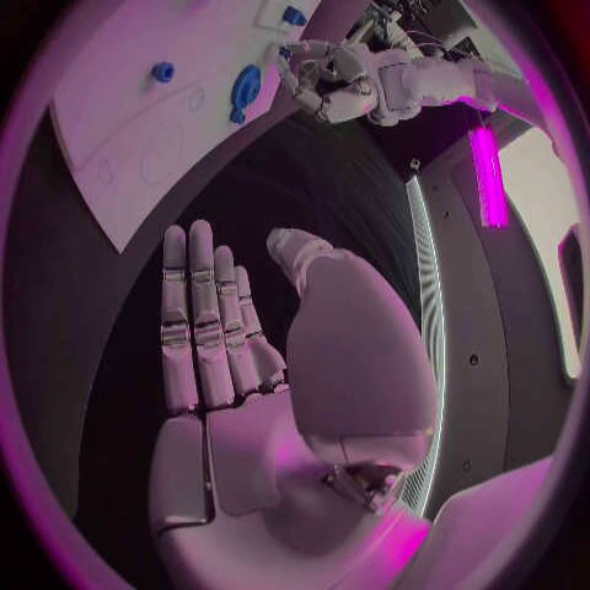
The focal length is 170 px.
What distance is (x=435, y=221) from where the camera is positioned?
1927mm

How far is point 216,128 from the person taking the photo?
190mm

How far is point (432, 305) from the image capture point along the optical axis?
1672 mm

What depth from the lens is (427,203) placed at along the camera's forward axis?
2.130 meters

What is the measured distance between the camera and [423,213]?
216.9 centimetres

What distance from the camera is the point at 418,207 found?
7.494ft

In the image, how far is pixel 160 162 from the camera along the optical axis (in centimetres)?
13.1
